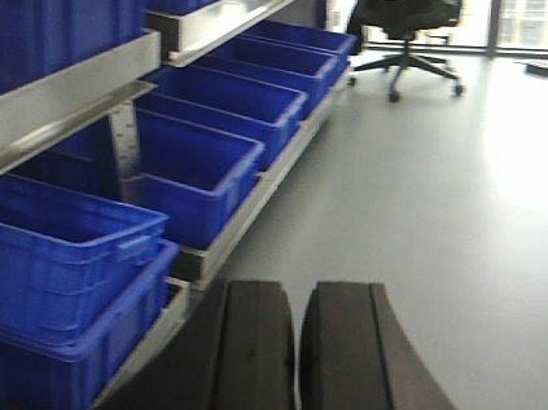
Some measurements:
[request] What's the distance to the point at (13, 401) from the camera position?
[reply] around 38.6 in
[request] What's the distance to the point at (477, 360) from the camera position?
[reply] around 63.6 in
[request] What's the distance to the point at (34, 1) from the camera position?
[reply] around 32.0 in
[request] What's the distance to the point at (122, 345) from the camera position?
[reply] around 45.7 in
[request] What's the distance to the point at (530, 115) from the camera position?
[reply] around 127.6 in
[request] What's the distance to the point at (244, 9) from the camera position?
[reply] around 64.9 in
